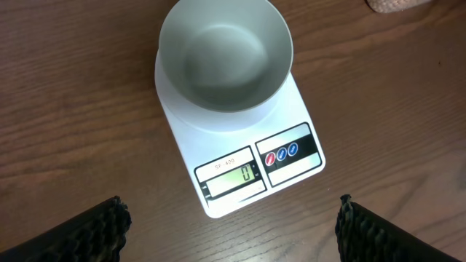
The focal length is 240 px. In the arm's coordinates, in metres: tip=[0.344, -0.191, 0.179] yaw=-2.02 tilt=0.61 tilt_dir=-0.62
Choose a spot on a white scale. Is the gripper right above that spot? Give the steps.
White scale: at (251, 149)
Spot straight below the gripper: (215, 184)
Offset right in the image ≈ 0.039 m
Offset up in the image ≈ 0.037 m
Image right, in the arm's axes = (cos(yaw), sin(yaw)) = (cos(-2.02), sin(-2.02)) = (-0.434, -0.901)
Image up, in the arm's axes = (-sin(yaw), cos(yaw)) = (0.901, -0.434)
Move = offset right · image right + offset up · image up = 0.039 · (-0.434, -0.901) + 0.037 · (0.901, -0.434) = (0.016, -0.051) m
New position = tip + move = (0.344, -0.191) + (0.016, -0.051) = (0.360, -0.242) m
Distance to move = √(0.016² + (-0.051)²) = 0.053 m
Lined up (within 0.02 m)? 0.053 ≥ 0.02, so no
